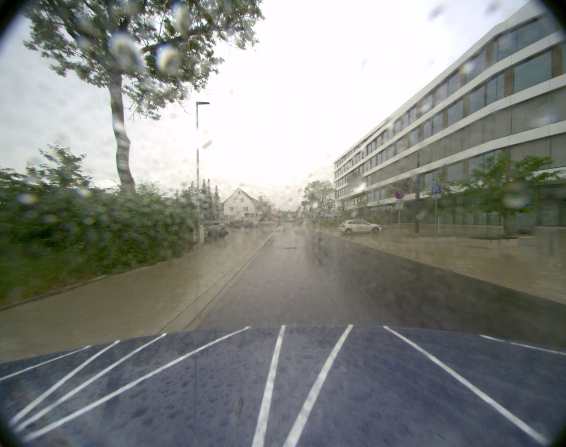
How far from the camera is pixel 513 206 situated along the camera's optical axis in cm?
1329

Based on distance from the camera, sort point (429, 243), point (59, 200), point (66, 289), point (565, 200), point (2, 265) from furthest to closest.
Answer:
point (565, 200) > point (429, 243) > point (59, 200) > point (2, 265) > point (66, 289)

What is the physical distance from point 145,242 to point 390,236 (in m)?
19.5

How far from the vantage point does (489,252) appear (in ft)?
29.4

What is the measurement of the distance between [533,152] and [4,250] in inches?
1443

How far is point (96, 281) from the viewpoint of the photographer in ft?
17.3

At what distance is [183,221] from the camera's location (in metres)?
8.89

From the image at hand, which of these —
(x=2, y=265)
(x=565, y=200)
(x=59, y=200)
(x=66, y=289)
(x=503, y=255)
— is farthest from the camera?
(x=565, y=200)

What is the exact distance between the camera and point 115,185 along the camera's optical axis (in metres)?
11.7

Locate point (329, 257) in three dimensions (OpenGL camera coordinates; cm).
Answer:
(204, -143, -890)

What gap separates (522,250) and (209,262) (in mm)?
14324

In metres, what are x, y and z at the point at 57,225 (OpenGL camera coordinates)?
(-6.48, 0.01, -5.68)

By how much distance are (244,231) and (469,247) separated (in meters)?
24.9

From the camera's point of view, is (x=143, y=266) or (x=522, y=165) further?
(x=522, y=165)

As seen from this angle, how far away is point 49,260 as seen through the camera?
5.53m

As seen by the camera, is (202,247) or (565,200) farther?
(565,200)

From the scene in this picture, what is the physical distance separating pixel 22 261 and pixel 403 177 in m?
46.5

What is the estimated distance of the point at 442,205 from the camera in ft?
73.4

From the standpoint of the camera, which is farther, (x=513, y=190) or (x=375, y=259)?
(x=513, y=190)

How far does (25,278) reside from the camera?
4.24 m

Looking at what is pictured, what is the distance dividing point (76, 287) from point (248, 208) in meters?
58.4

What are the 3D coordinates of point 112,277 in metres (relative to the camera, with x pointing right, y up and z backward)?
(-4.76, -1.43, -5.52)

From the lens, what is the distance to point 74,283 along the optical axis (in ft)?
16.0
